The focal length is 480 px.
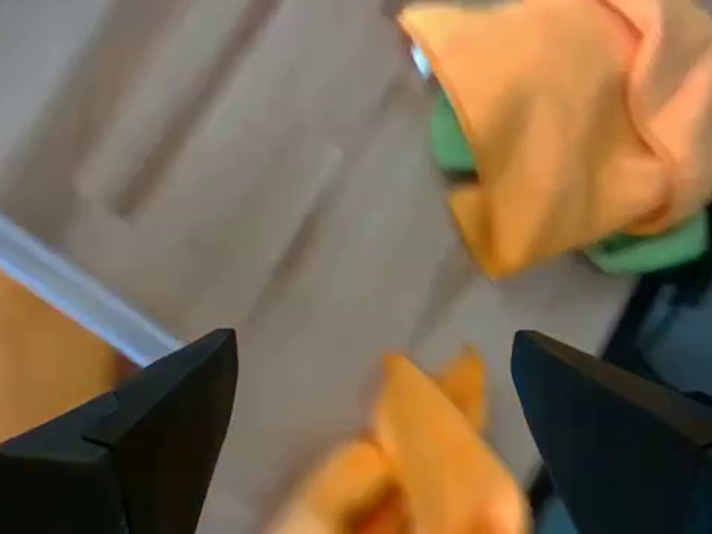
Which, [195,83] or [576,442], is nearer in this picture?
[576,442]

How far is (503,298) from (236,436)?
20.4 centimetres

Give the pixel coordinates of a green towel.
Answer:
(454,141)

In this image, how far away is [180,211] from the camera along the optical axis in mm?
303

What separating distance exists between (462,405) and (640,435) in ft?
0.86

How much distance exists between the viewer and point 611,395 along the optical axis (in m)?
0.07

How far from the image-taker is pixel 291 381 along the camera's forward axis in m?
0.31

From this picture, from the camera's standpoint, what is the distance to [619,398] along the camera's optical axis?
7.4 centimetres

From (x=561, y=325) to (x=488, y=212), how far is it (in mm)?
103

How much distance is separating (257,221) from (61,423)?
25.6cm

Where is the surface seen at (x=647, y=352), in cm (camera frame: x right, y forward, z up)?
(20.7, 34.8, -6.1)

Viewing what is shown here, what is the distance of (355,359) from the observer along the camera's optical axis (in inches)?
12.65

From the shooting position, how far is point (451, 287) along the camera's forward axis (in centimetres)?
33.4

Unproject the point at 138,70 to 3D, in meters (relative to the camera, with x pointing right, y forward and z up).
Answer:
(-0.138, 0.299, 0.125)

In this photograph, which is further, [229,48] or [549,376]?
[229,48]

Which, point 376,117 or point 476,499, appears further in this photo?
point 376,117

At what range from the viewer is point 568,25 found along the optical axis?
0.932 feet

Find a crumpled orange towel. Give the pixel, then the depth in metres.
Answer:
(430, 460), 0.289 metres

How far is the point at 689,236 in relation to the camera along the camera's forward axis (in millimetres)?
311
